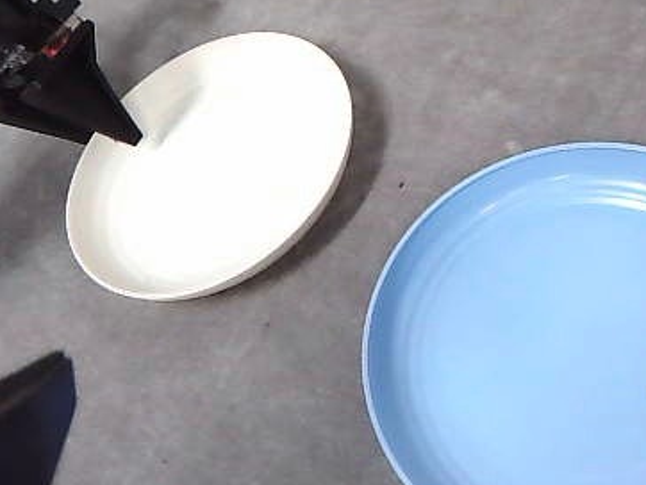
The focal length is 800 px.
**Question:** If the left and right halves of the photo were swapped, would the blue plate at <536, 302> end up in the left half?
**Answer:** yes

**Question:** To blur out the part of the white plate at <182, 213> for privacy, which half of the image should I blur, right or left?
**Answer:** left

